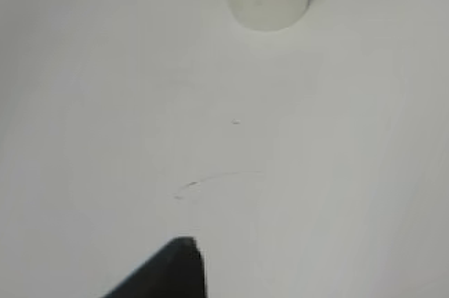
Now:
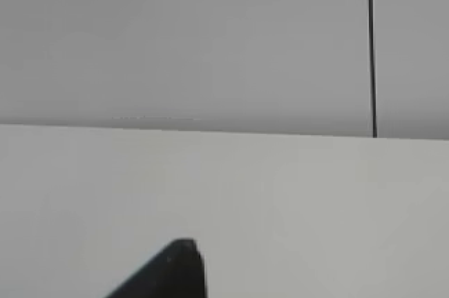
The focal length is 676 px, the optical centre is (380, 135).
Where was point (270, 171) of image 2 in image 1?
out of view
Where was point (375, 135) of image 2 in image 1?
out of view
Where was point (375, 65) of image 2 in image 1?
out of view
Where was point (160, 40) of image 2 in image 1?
out of view
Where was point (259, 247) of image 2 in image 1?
out of view
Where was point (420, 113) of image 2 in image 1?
out of view
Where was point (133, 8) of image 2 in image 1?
out of view
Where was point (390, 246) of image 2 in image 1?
out of view
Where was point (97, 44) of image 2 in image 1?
out of view
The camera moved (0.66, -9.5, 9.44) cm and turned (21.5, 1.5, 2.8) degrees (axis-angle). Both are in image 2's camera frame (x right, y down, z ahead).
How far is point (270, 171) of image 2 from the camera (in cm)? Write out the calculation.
In image 1: out of view, so can't triangulate
Estimated depth ≈ 59.8 cm
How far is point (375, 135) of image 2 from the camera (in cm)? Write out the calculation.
In image 1: out of view, so can't triangulate
Estimated depth ≈ 66.0 cm
